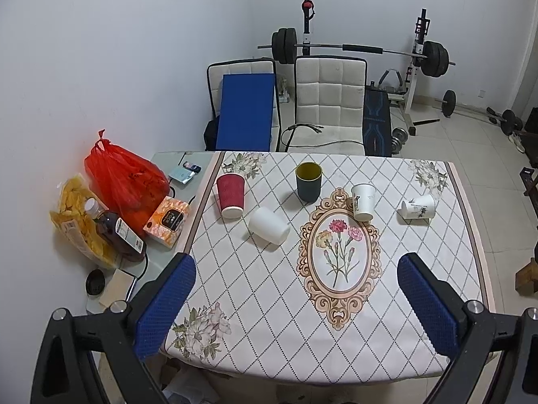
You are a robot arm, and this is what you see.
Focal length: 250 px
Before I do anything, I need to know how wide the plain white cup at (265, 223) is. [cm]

Around 7 cm across.

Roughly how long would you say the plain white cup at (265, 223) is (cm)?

I'd put the plain white cup at (265, 223) at 10 cm.

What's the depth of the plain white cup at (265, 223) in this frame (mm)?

608 mm or so.

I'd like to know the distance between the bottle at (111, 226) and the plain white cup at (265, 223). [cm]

Around 41 cm, point to point.

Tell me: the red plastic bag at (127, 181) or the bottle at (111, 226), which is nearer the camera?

the bottle

